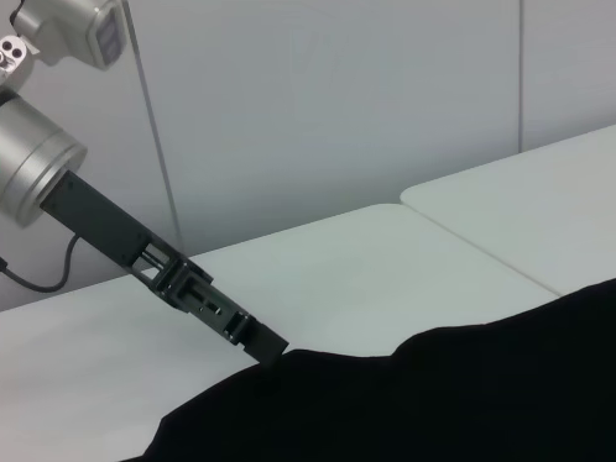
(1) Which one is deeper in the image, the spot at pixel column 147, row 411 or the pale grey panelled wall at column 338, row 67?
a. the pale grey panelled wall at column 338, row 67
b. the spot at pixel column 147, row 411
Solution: a
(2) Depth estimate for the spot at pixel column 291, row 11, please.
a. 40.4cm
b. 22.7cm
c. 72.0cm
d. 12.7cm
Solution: c
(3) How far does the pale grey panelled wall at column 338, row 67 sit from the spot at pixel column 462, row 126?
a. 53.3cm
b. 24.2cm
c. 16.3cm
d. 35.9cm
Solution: c
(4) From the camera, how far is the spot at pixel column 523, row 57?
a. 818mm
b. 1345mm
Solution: a
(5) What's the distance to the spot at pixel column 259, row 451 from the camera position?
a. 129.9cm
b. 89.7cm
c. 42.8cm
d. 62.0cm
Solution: c
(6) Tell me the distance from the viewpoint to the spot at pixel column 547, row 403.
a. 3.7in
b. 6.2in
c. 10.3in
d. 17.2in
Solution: d
